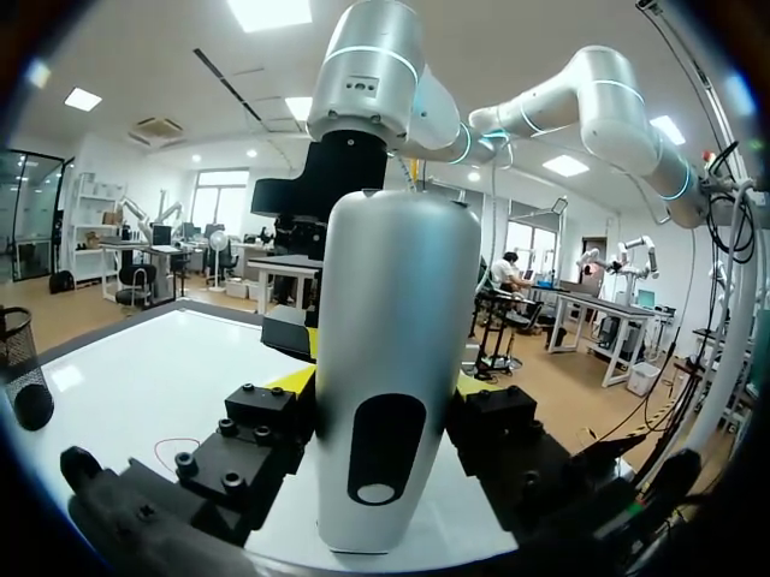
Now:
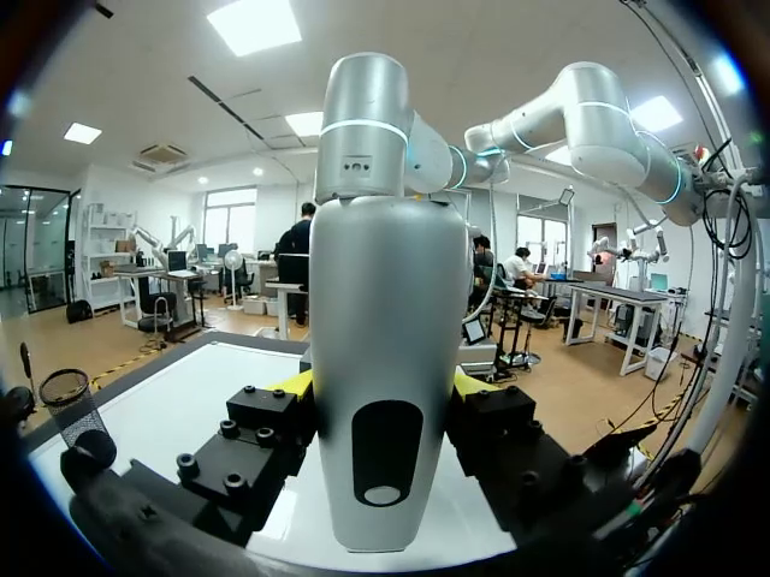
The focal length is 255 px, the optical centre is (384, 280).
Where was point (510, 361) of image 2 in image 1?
[492, 363]
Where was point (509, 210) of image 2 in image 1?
[500, 216]
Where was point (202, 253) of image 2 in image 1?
[188, 231]
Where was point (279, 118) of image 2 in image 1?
[279, 100]
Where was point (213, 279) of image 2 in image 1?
[197, 258]
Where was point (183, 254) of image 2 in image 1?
[168, 229]
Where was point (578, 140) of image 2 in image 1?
[592, 115]
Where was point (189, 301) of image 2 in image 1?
[171, 278]
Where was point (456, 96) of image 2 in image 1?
[460, 94]
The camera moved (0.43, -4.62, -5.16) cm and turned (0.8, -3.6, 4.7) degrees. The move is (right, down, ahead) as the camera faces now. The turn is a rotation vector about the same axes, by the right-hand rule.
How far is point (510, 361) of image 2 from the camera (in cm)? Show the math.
Same point in image 1: (492, 363)
Lens distortion: too large to triangulate
Depth: about 203.1 cm
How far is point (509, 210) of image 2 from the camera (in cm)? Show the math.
Same point in image 1: (500, 216)
Lens distortion: too large to triangulate
Depth: about 479.1 cm
